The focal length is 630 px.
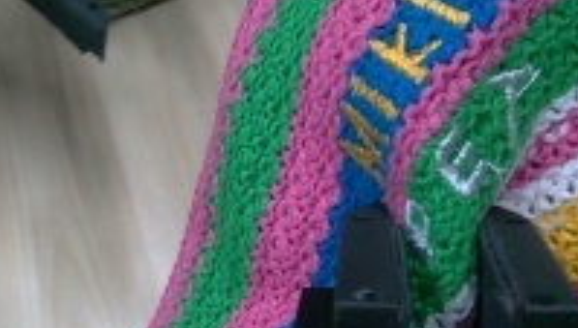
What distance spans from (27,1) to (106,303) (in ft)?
0.417

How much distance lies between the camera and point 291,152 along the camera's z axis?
10.1cm

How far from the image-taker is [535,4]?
81 millimetres

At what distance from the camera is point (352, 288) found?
0.233 ft

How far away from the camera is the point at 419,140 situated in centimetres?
8.3

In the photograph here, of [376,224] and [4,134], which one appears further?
[4,134]

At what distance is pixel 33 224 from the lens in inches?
12.13

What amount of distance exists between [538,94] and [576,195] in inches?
0.64

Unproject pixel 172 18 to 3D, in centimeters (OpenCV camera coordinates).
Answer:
(-6.1, -7.8, 35.7)

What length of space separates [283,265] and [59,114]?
266mm

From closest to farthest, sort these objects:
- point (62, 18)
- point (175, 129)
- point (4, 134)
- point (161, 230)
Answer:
point (62, 18) → point (161, 230) → point (175, 129) → point (4, 134)

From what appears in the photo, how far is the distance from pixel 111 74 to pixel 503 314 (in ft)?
1.007

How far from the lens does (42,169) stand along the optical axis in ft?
1.065

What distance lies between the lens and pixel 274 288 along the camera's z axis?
10.8 cm

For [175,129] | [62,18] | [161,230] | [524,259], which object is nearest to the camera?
[524,259]

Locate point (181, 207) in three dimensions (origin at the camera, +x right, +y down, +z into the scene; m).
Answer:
(-0.047, 0.020, 0.292)

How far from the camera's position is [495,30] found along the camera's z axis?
0.266 feet

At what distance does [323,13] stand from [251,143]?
2.5 cm

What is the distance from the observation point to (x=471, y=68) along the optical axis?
0.082 m

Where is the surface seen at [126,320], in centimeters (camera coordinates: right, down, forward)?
(-6.7, 6.6, 26.9)

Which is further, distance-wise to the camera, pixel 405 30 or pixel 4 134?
pixel 4 134

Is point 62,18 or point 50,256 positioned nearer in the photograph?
point 62,18

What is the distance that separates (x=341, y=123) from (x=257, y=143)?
0.019m
